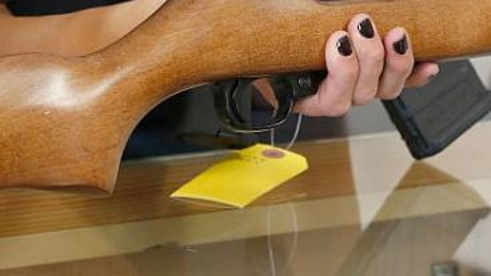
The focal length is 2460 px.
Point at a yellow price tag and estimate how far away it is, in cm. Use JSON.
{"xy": [243, 176], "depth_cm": 165.3}
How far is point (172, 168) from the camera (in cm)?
167.6
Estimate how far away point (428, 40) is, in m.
1.569
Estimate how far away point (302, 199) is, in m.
1.644
